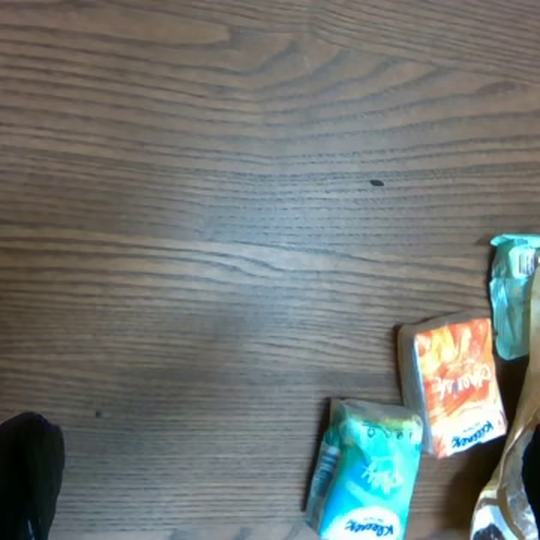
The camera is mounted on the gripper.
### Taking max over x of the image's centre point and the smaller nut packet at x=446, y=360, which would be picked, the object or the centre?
the object

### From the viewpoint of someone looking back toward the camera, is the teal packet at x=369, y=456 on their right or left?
left

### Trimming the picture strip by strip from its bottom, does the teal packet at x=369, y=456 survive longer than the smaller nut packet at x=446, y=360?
no

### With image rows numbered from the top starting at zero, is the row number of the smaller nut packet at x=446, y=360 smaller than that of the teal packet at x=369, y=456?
yes

